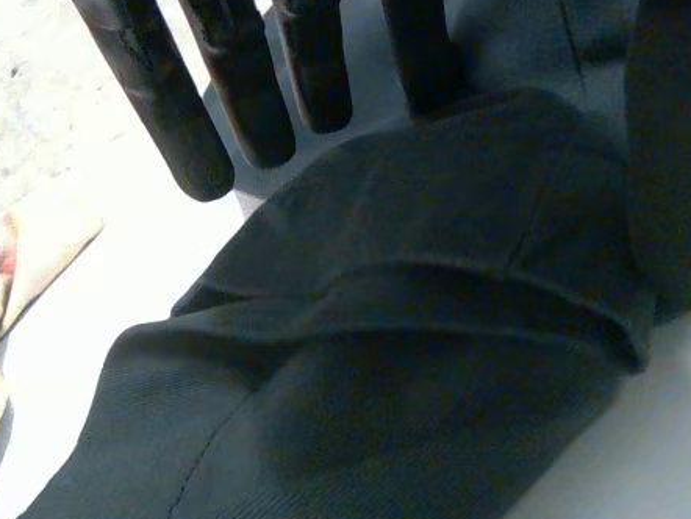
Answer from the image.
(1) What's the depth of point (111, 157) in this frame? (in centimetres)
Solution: 54.7 cm
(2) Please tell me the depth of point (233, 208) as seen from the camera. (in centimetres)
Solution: 29.5 cm
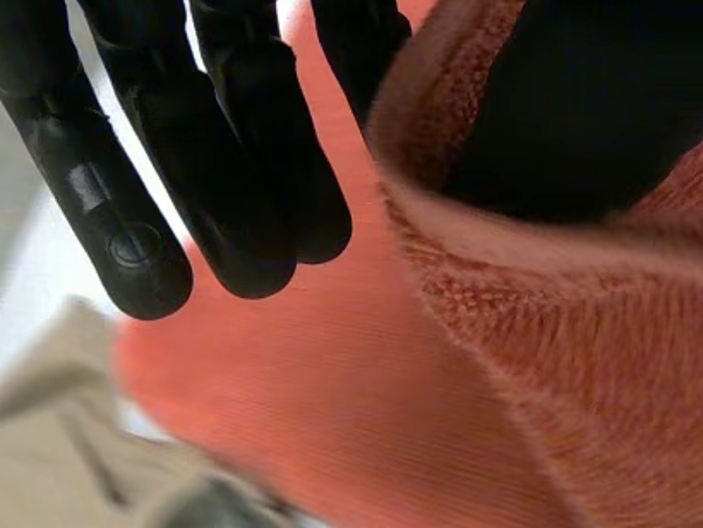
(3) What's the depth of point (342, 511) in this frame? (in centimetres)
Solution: 22.9 cm
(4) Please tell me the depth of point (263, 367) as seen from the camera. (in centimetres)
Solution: 29.6 cm
